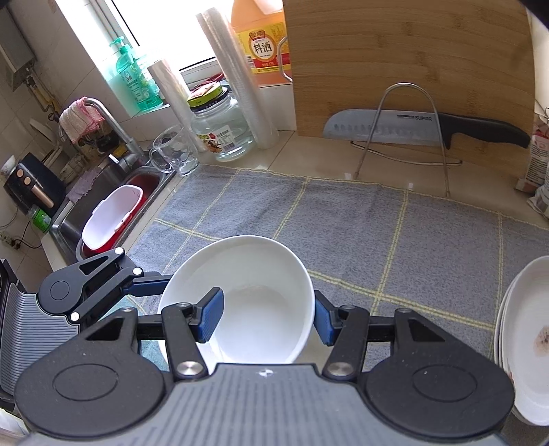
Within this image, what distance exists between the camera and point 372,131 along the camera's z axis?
29.9cm

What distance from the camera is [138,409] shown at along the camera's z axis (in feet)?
0.123

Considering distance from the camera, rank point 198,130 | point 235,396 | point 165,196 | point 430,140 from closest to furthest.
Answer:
point 235,396
point 430,140
point 198,130
point 165,196

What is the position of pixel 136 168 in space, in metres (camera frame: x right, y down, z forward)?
(-0.383, -0.194, 0.671)

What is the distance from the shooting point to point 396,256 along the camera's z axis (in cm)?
26.8

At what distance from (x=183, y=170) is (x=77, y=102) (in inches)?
15.63

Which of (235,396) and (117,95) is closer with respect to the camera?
(235,396)

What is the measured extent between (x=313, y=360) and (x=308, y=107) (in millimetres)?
331

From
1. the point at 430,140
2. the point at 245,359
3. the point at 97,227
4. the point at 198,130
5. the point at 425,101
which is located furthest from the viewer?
the point at 97,227

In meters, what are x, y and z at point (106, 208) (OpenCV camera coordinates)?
(-0.454, -0.076, 0.627)

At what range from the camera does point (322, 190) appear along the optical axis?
0.366 metres

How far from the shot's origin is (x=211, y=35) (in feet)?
1.018

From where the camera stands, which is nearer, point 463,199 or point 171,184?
point 463,199

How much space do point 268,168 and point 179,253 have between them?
212mm

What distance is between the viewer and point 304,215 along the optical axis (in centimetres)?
35.3

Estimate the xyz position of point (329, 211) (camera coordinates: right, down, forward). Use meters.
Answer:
(0.086, -0.031, 0.338)

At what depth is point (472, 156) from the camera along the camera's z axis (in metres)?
0.235

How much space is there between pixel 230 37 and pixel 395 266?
407mm

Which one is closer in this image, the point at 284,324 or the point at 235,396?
the point at 235,396

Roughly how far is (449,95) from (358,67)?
4.86 inches

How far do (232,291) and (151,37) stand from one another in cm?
83.2

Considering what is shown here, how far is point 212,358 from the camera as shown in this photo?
147 millimetres

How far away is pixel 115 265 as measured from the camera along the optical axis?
17.9 centimetres
